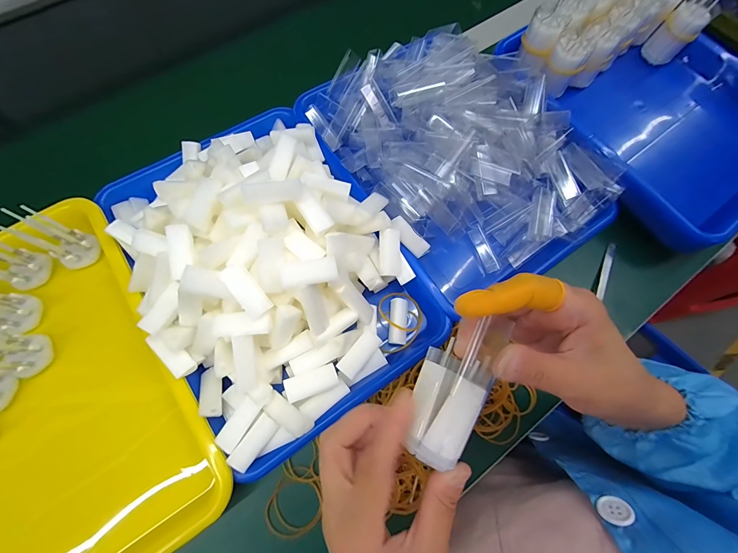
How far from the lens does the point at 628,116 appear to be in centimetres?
41.6

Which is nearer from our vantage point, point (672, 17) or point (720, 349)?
point (672, 17)

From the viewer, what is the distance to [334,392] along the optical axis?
0.954 feet

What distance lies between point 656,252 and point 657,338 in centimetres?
32.3

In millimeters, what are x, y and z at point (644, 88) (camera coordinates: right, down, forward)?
(394, -270, 459)

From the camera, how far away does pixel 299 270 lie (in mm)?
256

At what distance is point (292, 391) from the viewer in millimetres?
273

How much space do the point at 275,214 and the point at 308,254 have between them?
4.2cm

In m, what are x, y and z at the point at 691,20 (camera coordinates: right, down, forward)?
(0.400, -0.318, 0.398)

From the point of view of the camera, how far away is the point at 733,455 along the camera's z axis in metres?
0.228

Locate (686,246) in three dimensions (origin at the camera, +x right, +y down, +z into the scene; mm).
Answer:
(342, -33, 346)

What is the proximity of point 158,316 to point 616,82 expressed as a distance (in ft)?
2.041

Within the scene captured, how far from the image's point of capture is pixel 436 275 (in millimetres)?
348

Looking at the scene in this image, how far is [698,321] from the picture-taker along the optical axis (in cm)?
113.4

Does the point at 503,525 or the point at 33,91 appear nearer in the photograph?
the point at 503,525

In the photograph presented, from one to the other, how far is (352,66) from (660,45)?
0.416 m

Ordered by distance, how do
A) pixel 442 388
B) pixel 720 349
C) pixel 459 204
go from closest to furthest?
pixel 442 388 < pixel 459 204 < pixel 720 349

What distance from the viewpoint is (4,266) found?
0.307m

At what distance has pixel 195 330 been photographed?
0.276 m

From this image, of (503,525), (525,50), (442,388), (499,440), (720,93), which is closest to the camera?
(442,388)

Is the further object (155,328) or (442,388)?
(155,328)

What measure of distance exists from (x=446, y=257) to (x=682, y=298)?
3.954ft

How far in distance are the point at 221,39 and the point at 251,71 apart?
6.08 inches
